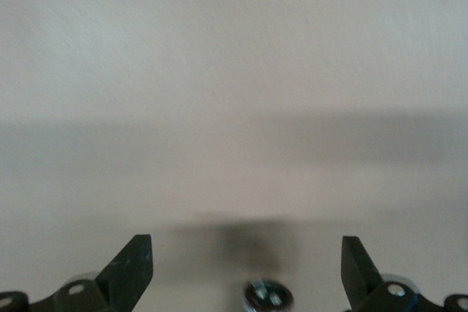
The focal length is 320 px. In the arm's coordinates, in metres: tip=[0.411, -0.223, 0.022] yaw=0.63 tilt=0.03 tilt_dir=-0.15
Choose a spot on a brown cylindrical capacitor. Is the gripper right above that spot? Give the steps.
Brown cylindrical capacitor: at (268, 301)
Where the gripper would land: (248, 226)
Gap right in the picture ≈ 0.011 m
Gap up in the picture ≈ -0.038 m
Picture right, in the arm's axes = (cos(yaw), sin(yaw)) = (cos(0.63), sin(0.63)) = (0.808, 0.589)
Picture up, in the arm's axes = (-sin(yaw), cos(yaw)) = (-0.589, 0.808)
Move = gap right * picture right + gap up * picture up = 0.011 * (0.808, 0.589) + (-0.038) * (-0.589, 0.808) = (0.031, -0.024) m
New position = tip + move = (0.411, -0.223) + (0.031, -0.024) = (0.442, -0.247) m
Distance to move = sqrt(0.031^2 + (-0.024)^2) = 0.039 m
Lined up (within 0.02 m)? 0.039 >= 0.02, so no
